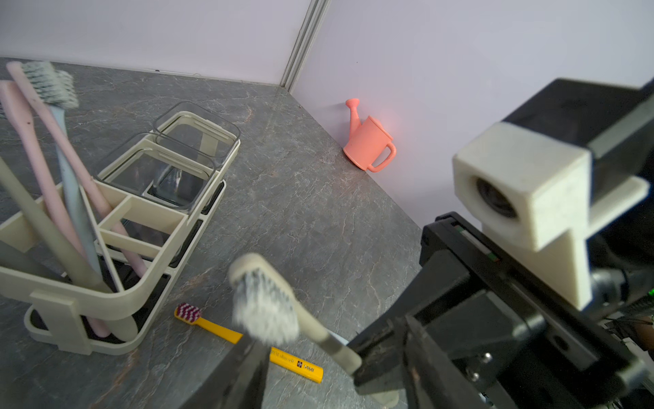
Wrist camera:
L/R offset to the grey toothbrush at (269, 326) from the tips? Reply in plain English. Answer: For the fingers to line up with the grey toothbrush at (269, 326), the hand should shift 0.7 in left.
My hand camera: how far up or down to the grey toothbrush at (269, 326) from my aim? Reply in plain English. Answer: In the wrist view, the vertical jog that puts the tool tip in line with the grey toothbrush at (269, 326) is 1.3 in up.
